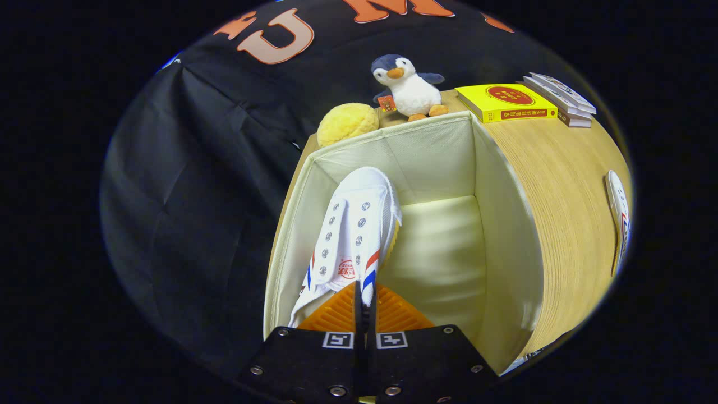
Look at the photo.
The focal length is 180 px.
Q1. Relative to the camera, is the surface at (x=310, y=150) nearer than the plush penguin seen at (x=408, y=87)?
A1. no

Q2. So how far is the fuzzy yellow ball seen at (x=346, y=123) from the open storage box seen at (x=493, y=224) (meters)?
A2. about 0.356 m

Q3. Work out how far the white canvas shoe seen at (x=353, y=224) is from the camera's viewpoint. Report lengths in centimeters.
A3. about 15.8 cm

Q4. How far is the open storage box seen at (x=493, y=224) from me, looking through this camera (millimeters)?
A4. about 155 mm

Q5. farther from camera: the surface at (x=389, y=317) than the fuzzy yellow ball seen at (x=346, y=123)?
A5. no

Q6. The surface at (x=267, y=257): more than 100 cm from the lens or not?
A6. no

